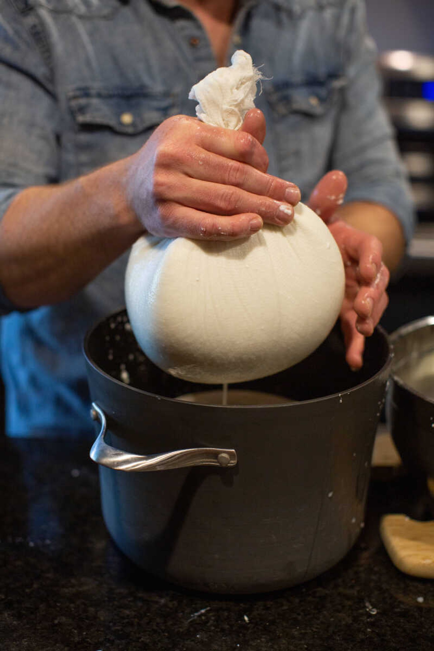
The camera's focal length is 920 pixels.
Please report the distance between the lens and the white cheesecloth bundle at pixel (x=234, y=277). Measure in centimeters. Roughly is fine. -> Close to 72 centimeters.
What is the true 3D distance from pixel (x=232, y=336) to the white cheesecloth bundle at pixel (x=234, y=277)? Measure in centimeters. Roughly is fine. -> I get 5 centimeters.
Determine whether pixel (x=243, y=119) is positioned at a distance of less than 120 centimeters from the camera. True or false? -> True
